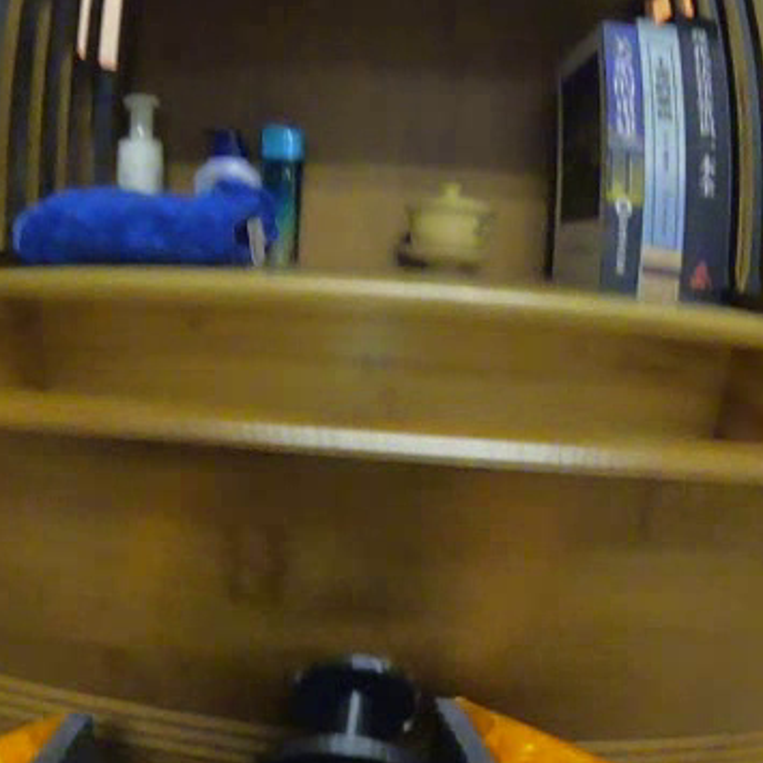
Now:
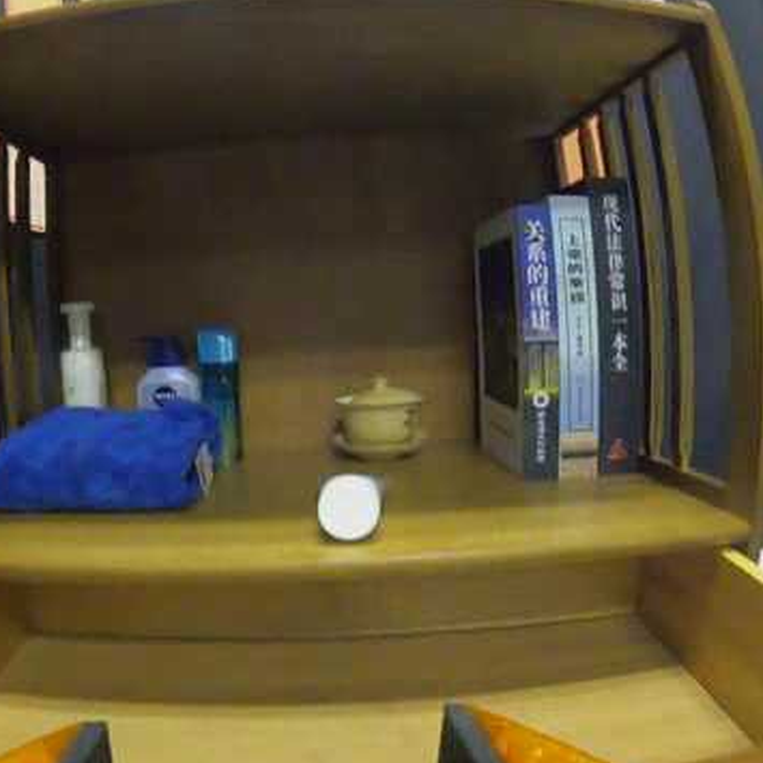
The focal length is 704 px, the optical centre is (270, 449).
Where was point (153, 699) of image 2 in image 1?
[163, 403]
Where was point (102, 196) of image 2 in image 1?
[178, 12]
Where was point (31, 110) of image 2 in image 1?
out of view
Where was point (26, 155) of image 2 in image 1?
out of view
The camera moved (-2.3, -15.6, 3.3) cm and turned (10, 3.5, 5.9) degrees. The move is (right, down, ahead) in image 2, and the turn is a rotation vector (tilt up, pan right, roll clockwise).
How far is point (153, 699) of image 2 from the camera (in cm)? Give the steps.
Same point in image 1: (163, 403)
Lens distortion: too large to triangulate
Estimated depth ≈ 46.6 cm
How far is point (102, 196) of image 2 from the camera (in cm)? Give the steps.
Same point in image 1: (178, 12)
Lens distortion: too large to triangulate
Estimated depth ≈ 70.5 cm
